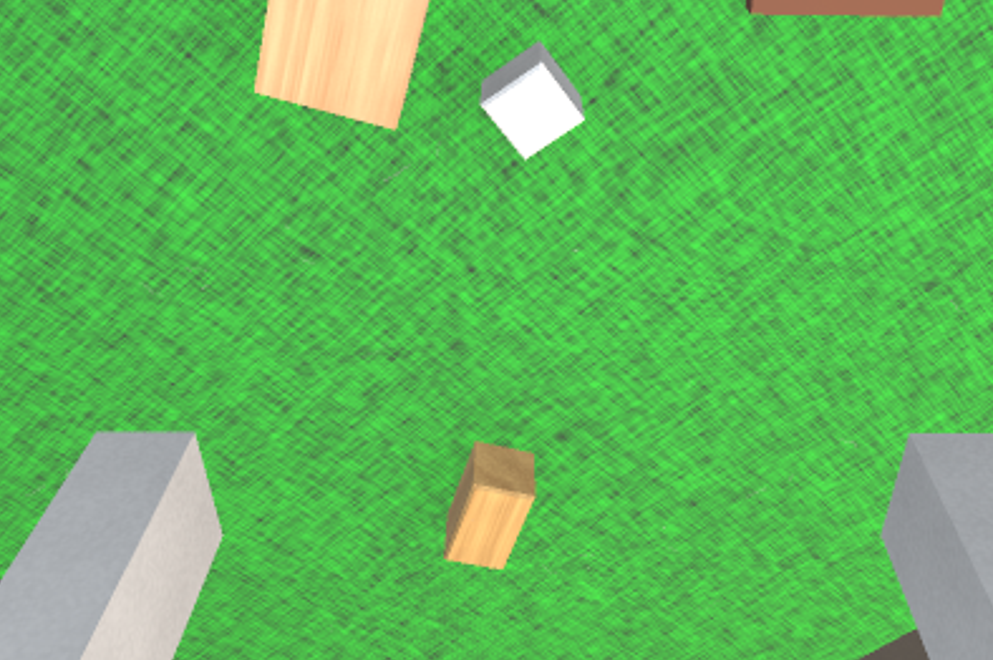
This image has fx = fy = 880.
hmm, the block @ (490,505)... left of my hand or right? left
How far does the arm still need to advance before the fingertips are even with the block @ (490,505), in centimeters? 18.3
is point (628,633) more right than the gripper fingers yes
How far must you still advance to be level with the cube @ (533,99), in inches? 7.4
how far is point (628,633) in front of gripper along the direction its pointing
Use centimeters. 21.3
